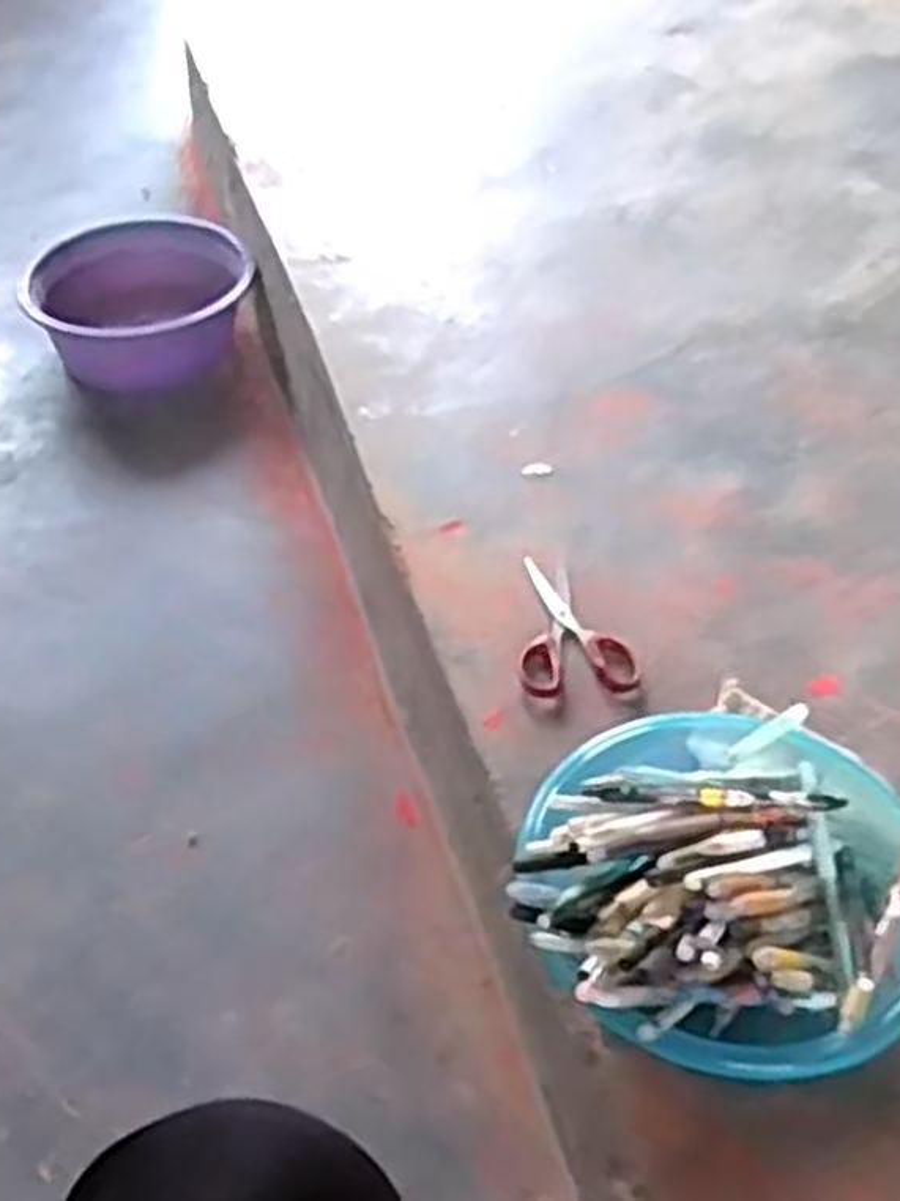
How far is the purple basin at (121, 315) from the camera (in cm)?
150.4
